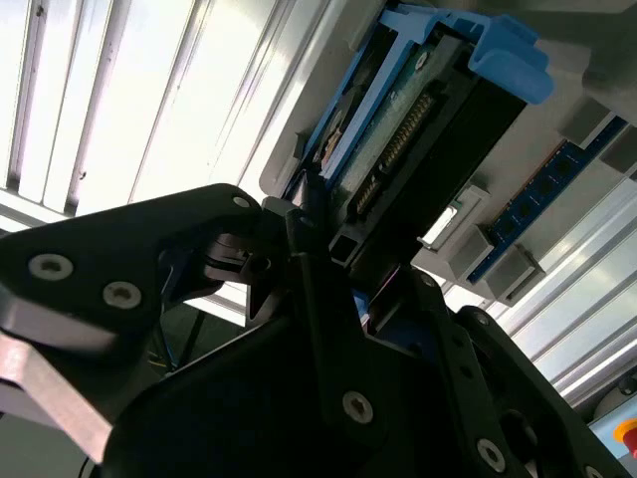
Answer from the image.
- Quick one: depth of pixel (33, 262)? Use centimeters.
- Around 6.5 centimeters.
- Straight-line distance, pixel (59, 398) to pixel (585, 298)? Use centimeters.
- Around 36.5 centimeters.
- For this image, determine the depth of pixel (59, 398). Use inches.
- Around 2.4 inches.
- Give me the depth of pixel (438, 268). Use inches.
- Around 11.5 inches.
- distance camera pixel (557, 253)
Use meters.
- Around 0.296 meters.
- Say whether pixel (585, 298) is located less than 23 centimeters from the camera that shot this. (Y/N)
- N.
